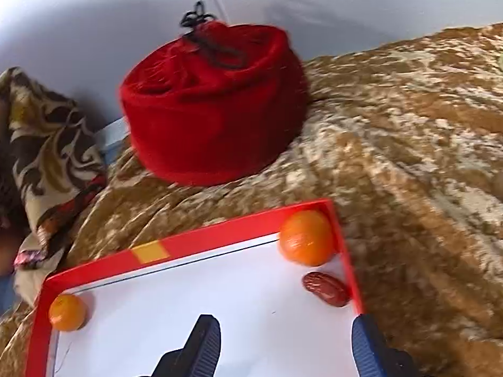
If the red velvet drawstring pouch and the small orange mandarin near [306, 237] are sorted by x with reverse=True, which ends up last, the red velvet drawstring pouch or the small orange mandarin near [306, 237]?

The red velvet drawstring pouch.

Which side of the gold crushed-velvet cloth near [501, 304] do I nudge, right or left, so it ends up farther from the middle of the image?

Left.

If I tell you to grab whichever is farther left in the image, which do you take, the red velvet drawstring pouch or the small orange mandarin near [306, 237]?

The red velvet drawstring pouch.

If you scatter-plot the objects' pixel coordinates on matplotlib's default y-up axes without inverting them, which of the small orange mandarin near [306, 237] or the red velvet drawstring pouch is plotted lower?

The red velvet drawstring pouch.

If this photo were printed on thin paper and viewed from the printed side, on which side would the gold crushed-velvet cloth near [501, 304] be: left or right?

Right.

